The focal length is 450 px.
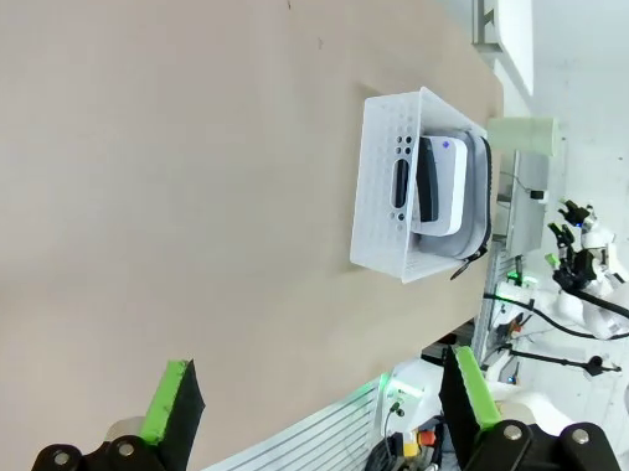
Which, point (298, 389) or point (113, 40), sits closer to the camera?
point (113, 40)

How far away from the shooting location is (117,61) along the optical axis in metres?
0.256

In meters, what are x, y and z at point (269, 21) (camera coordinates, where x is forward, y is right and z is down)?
(0.363, -0.038, -0.189)

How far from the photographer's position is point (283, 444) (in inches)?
28.73

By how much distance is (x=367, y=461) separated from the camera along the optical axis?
105.6 cm

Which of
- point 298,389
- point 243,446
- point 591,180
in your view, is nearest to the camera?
point 243,446

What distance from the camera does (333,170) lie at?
1.548 feet

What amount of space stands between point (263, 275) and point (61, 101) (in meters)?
0.235

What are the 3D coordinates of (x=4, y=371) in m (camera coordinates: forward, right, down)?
(0.217, -0.187, 0.082)

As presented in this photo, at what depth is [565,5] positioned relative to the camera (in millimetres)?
2705

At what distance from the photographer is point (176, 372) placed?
120 millimetres

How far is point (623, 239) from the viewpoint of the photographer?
3198mm

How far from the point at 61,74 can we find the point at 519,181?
1.958 metres

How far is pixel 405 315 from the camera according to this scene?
695 mm

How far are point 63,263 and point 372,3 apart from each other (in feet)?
1.483

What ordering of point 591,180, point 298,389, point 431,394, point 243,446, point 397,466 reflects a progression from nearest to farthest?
1. point 243,446
2. point 298,389
3. point 431,394
4. point 397,466
5. point 591,180

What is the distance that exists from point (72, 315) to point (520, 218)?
2074 millimetres

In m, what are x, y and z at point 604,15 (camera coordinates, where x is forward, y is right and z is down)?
(2.581, 2.185, -1.649)

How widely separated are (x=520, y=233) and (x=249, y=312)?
1.957 meters

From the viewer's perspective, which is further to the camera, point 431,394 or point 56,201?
point 431,394

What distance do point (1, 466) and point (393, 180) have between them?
44.7 centimetres

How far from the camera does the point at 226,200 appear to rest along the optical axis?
354 mm

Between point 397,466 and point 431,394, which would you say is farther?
point 397,466
